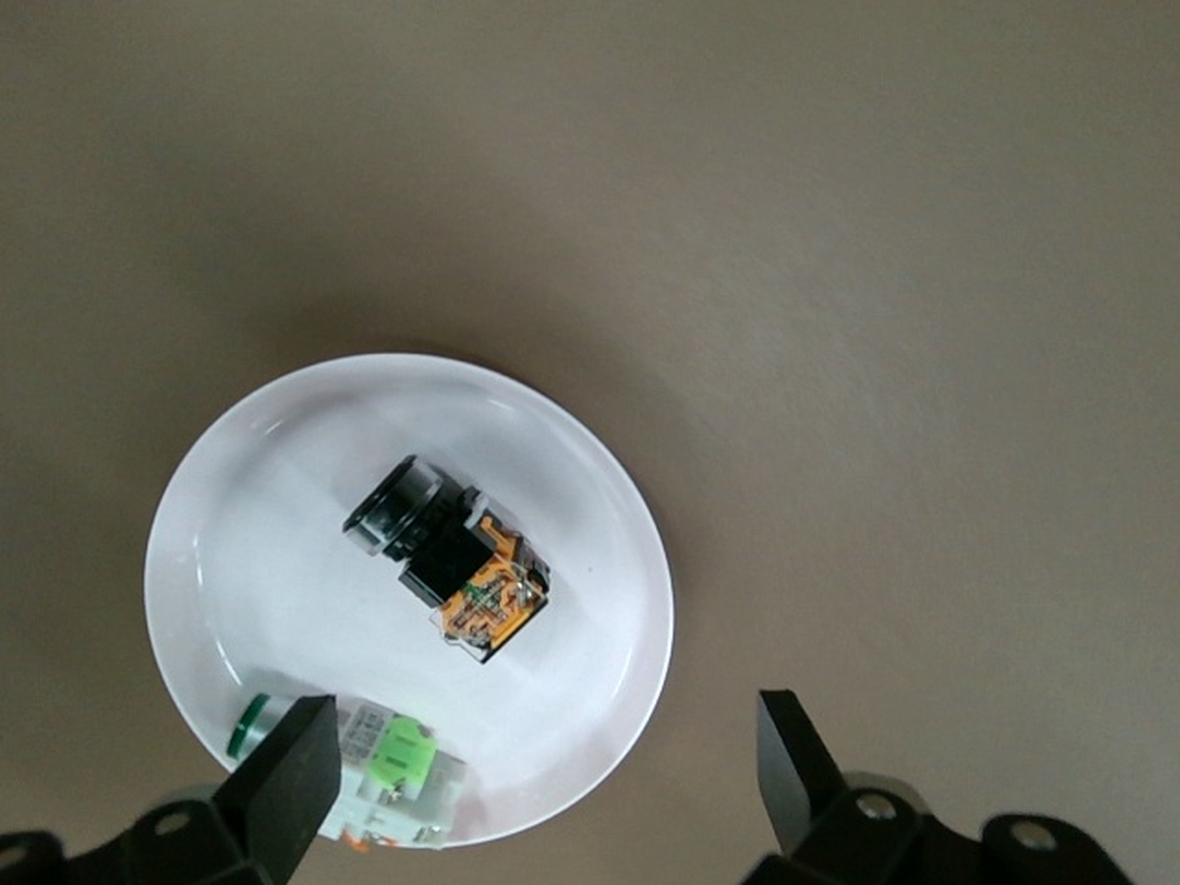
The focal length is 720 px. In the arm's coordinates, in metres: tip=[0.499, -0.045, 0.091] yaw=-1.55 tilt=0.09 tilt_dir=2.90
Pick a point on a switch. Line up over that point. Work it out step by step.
Switch: at (452, 559)
Going straight down, the gripper lands at: (567, 558)
Offset right in the image ~ -0.036 m
Offset up in the image ~ 0.010 m
Image right, in the arm's axes = (cos(yaw), sin(yaw)) = (cos(-1.55), sin(-1.55)) = (0.021, -1.000)
Image up, in the arm's axes = (-sin(yaw), cos(yaw)) = (1.000, 0.021)
Move = offset right * image right + offset up * image up = -0.036 * (0.021, -1.000) + 0.010 * (1.000, 0.021) = (0.009, 0.036) m
Target = tip + move = (0.499, -0.045) + (0.009, 0.036) = (0.508, -0.009) m
Distance to move = sqrt(0.009**2 + 0.036**2) = 0.037 m
Lined up already (within 0.02 m)? 0.037 >= 0.02, so no
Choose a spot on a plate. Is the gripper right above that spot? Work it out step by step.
Plate: at (242, 498)
Going straight down, the gripper lands at: (567, 558)
Offset right in the image ~ -0.116 m
Offset up in the image ~ 0.023 m
Image right, in the arm's axes = (cos(yaw), sin(yaw)) = (cos(-1.55), sin(-1.55)) = (0.021, -1.000)
Image up, in the arm's axes = (-sin(yaw), cos(yaw)) = (1.000, 0.021)
Move = offset right * image right + offset up * image up = -0.116 * (0.021, -1.000) + 0.023 * (1.000, 0.021) = (0.021, 0.116) m
Target = tip + move = (0.499, -0.045) + (0.021, 0.116) = (0.520, 0.071) m
Distance to move = sqrt(0.021**2 + 0.116**2) = 0.118 m
Lined up (within 0.02 m)? 0.118 >= 0.02, so no
